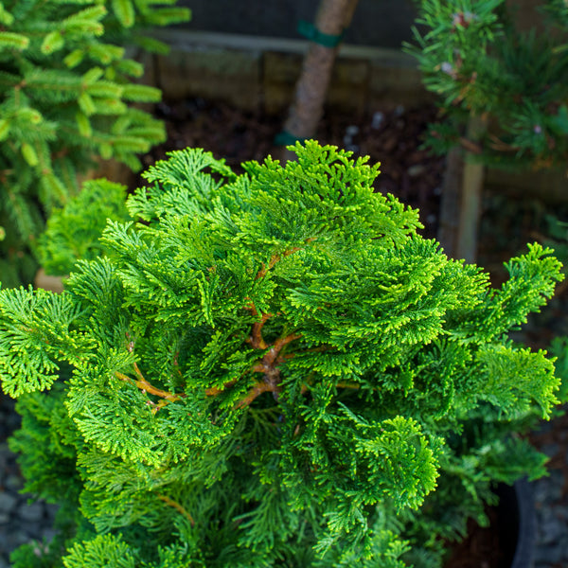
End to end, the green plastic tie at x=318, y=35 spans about 2.2 in.
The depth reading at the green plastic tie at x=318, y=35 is 45.7 in.
